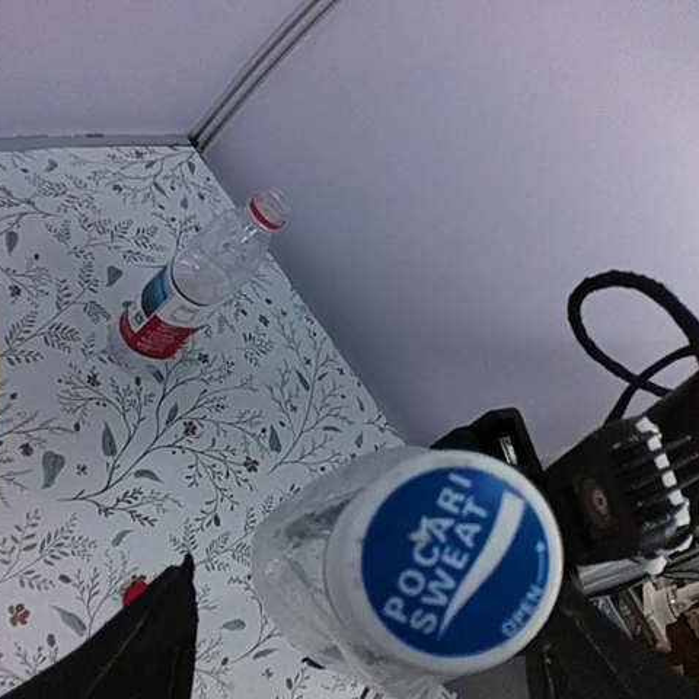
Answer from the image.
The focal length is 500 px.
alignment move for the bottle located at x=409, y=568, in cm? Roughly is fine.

Right by 1 cm, then up by 4 cm.

